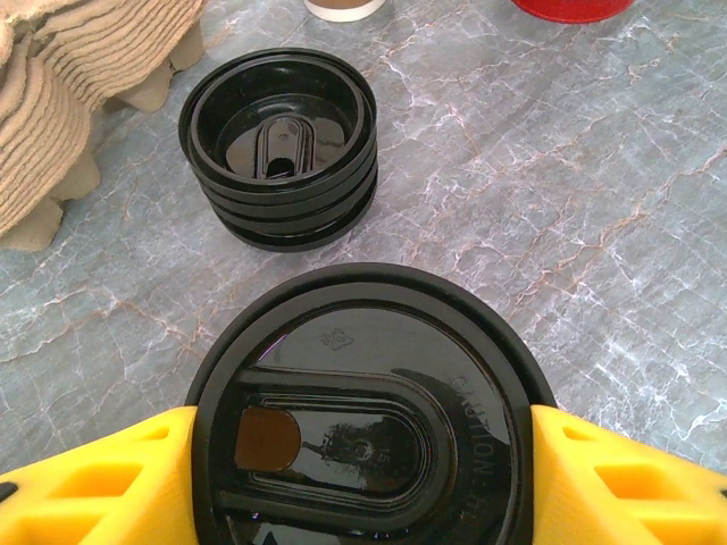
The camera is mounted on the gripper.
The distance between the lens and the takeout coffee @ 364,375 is 9.8 centimeters.
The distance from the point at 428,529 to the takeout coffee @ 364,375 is 3.3 centimeters.
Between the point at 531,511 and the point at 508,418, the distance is 1.8 centimeters.
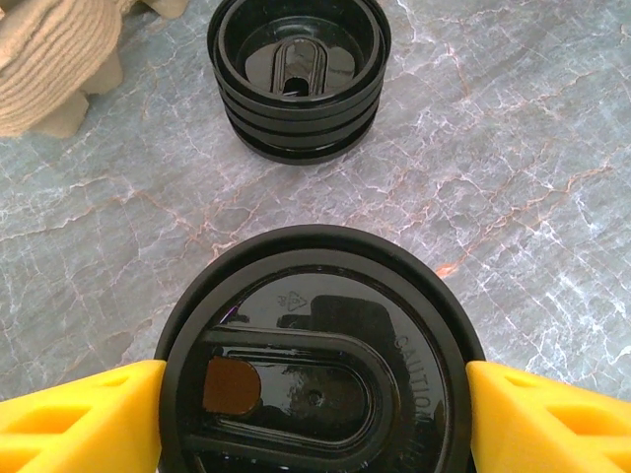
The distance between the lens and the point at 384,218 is 22.5 centimeters.
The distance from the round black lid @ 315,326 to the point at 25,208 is 23.6 centimeters.
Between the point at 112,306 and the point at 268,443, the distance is 17.2 centimeters.
